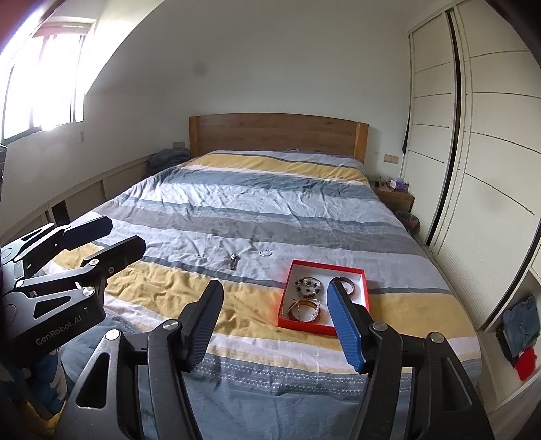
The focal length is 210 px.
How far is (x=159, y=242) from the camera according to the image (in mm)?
665

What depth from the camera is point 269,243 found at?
2.339ft

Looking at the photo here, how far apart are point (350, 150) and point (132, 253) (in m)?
2.12

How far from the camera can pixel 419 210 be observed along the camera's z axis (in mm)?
1603

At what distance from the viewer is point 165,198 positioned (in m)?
1.04

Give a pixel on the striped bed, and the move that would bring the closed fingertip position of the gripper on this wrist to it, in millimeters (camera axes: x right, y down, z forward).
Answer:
[257,203], offset (-92, -172, 909)

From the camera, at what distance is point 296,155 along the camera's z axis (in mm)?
1770

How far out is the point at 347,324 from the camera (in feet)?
0.27

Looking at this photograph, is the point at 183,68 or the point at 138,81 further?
the point at 183,68

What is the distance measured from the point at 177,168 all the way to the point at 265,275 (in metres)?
1.49

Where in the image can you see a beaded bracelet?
[308, 285]

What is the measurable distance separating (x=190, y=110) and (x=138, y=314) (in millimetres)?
2236

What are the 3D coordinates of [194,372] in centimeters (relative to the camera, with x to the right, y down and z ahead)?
(-15.2, 26.6, 30.5)

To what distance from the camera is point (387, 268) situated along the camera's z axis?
59.6cm

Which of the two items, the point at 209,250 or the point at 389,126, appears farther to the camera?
the point at 389,126

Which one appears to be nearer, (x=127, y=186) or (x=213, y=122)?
(x=127, y=186)

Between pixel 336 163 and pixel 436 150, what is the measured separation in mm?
930

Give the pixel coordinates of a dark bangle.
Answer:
[350, 286]

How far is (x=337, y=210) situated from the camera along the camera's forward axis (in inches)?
40.04

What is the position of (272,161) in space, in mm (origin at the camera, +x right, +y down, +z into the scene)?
(-30, -574, 1673)
